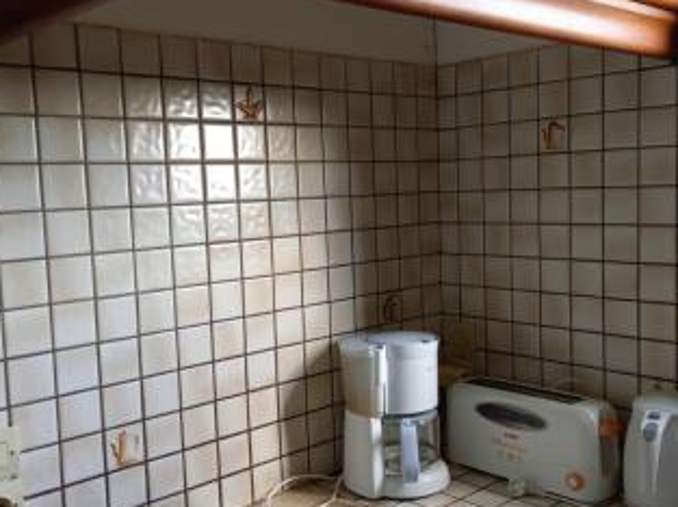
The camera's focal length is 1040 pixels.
the coffee maker width: 0.18 meters
the white electric kettle depth (from camera): 1.94 meters
the coffee maker lid located at [393, 343] distance from viewpoint: 2.07 meters
distance camera to the coffee maker: 2.06 meters
true length of the coffee maker: 0.32 meters
direct distance the coffee maker located at [393, 414]–the white toaster located at [536, 438]: 0.30 meters
